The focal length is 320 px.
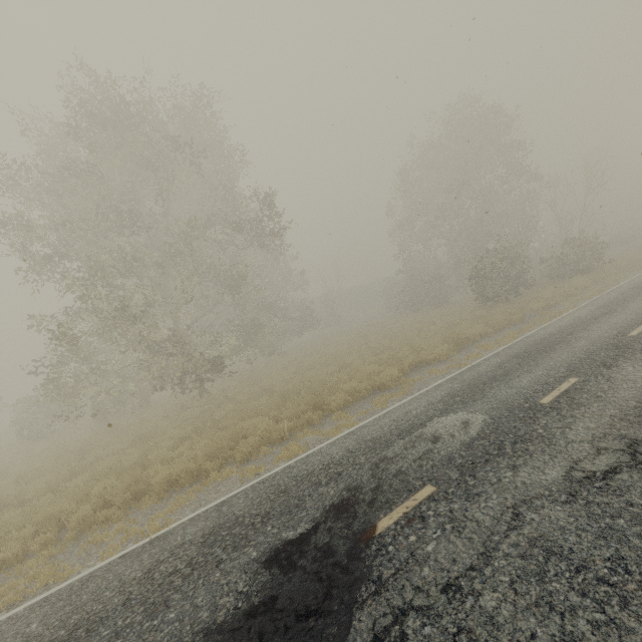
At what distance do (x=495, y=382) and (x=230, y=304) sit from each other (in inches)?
651

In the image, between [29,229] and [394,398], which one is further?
[29,229]

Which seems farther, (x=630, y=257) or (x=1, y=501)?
(x=630, y=257)

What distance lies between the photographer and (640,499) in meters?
3.91

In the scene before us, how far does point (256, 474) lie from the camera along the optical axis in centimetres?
807

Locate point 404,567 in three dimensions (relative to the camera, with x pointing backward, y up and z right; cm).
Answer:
(-388, -298, 101)

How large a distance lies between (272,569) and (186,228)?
50.2 ft

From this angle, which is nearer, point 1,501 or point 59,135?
point 1,501

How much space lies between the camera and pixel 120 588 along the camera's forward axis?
5062mm

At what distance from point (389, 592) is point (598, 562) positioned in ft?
7.19

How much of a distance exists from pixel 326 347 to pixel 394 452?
20451 mm

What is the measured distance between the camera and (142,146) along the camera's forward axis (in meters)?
15.3

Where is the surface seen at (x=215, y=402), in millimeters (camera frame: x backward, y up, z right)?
(-16203, -4127, -5342)

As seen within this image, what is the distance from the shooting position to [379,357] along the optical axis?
16.6 meters

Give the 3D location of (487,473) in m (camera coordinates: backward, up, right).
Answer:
(-5.12, -2.44, 2.65)

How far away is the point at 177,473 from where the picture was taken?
8.93 meters

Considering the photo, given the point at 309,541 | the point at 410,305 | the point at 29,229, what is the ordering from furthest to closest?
the point at 410,305
the point at 29,229
the point at 309,541

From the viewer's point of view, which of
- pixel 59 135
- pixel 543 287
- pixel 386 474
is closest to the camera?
pixel 386 474

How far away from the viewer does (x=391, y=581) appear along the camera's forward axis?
3750 mm

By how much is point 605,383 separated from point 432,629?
6.49 meters

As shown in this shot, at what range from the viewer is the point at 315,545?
184 inches

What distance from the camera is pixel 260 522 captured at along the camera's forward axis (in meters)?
5.67

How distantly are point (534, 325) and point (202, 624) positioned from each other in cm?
1544
